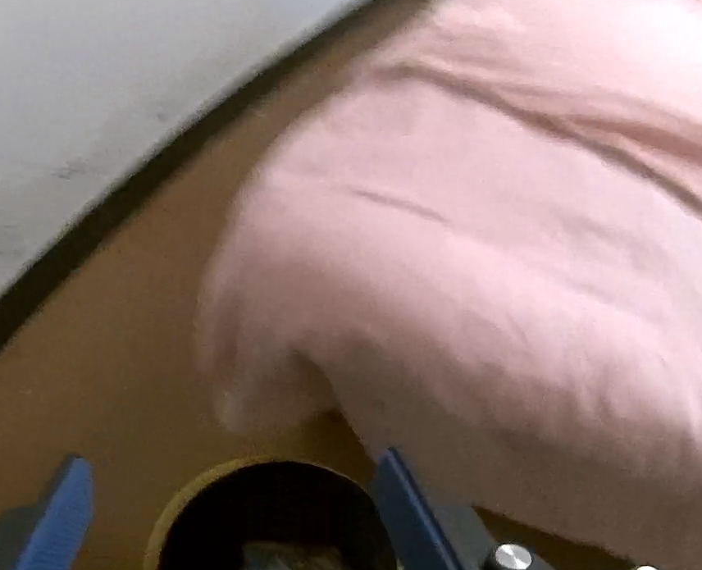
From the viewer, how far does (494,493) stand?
405mm

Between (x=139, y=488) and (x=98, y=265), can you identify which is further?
(x=98, y=265)

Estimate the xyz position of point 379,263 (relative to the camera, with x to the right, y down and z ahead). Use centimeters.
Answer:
(2.1, -1.6, 37.8)

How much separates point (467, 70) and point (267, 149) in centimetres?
69.7

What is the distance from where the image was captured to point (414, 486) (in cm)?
9.7

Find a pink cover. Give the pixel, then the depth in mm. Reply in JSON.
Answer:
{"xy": [603, 257], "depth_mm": 428}

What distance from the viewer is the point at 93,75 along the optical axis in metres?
0.822

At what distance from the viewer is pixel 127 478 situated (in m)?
0.678

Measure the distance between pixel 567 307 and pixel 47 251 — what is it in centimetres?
91.5

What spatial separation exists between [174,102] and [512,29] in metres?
0.746

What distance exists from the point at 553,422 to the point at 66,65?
3.044ft

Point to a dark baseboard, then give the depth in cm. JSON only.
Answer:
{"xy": [87, 233], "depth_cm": 94.6}

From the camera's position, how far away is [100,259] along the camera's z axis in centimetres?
96.7

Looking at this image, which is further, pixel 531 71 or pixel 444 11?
pixel 444 11

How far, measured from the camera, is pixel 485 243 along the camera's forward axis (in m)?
0.414

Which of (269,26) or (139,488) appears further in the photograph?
(269,26)

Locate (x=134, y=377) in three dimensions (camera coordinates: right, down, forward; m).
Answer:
(-0.367, 0.157, 0.794)

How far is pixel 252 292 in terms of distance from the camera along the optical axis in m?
0.389

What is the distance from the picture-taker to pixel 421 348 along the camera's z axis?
1.132 feet
